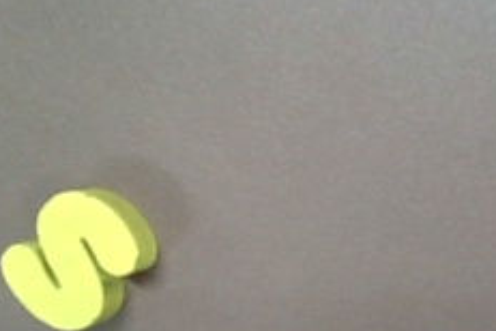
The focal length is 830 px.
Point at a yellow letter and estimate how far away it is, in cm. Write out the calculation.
Pixel: (65, 276)
Edge pixels: (33, 315), (126, 202)
Span in the image = sqrt((126 - 33)^2 + (315 - 202)^2) = 146 px
Real span ≈ 2.6 cm
Distance = focal length * real span / span in the image = 830 * 2.6 / 146 = 14.8 cm
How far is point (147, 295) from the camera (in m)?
0.15
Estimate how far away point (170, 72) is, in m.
0.14
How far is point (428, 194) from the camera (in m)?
0.14
